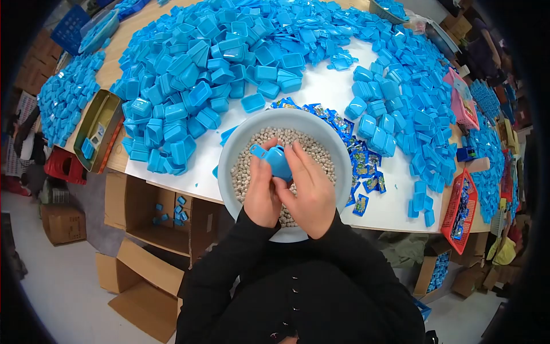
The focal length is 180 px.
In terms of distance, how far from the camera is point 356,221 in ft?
1.337

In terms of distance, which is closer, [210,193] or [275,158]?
[275,158]

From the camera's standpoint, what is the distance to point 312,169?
0.248 metres

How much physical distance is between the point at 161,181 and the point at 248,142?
26.0cm

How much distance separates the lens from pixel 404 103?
0.406 meters

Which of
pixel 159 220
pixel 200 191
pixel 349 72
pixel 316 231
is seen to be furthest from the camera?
pixel 159 220

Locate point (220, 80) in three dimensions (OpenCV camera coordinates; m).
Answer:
(-0.119, -0.227, 0.375)

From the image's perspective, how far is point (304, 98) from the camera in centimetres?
44.0

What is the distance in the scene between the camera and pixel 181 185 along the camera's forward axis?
41.4 cm

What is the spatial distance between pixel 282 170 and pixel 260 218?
0.079 m

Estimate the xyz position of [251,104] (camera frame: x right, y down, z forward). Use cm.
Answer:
(-4.6, -18.1, 43.4)

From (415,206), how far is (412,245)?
2.663ft

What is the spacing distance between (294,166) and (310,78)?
1.113 feet

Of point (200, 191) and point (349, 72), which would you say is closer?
point (200, 191)

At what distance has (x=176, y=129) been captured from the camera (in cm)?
36.6

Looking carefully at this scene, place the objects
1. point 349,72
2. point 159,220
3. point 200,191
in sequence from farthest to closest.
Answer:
point 159,220 → point 349,72 → point 200,191

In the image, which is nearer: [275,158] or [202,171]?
[275,158]

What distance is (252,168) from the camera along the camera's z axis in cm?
27.1

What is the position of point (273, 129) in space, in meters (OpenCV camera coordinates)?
(0.010, -0.101, 0.391)

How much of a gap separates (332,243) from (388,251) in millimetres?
900

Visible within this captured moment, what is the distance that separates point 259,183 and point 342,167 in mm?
193

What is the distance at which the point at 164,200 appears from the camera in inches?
42.42

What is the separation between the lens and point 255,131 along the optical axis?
0.372 metres
